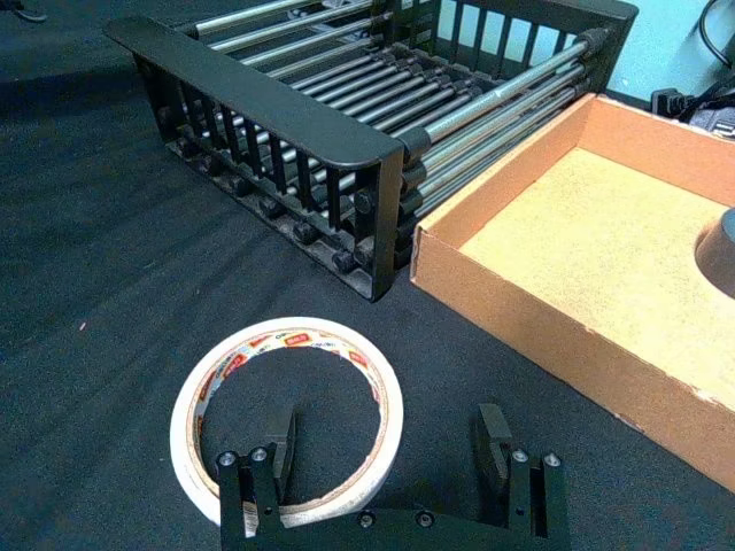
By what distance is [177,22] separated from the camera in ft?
1.72

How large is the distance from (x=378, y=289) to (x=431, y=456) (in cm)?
8.4

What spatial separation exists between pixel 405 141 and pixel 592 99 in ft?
0.64

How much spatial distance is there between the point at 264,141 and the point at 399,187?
6.45 inches

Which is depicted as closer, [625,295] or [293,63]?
[625,295]

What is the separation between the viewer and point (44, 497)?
16.7 cm

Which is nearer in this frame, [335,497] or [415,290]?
[335,497]

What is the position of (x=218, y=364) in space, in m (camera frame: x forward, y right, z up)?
(0.199, -0.067, -0.036)

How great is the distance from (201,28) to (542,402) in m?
0.30

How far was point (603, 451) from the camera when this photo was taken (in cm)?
18.2

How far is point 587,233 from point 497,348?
107 millimetres

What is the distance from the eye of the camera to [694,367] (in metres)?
0.21

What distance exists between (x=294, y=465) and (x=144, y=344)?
9.6cm

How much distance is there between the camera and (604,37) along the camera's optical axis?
284 millimetres

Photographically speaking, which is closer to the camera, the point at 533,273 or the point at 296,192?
the point at 533,273

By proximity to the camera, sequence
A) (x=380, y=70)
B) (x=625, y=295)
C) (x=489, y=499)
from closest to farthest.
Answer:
(x=489, y=499) < (x=625, y=295) < (x=380, y=70)

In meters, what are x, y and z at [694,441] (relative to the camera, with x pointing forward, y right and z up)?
(0.171, 0.124, -0.061)

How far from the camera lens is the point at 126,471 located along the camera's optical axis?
0.17 metres

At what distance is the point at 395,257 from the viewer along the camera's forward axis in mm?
237

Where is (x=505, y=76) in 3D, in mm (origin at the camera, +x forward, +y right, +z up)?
(385, 116, 177)

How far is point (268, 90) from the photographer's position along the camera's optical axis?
206mm

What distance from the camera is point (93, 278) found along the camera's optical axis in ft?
0.80

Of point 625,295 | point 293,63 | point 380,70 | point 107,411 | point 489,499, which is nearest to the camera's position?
point 489,499
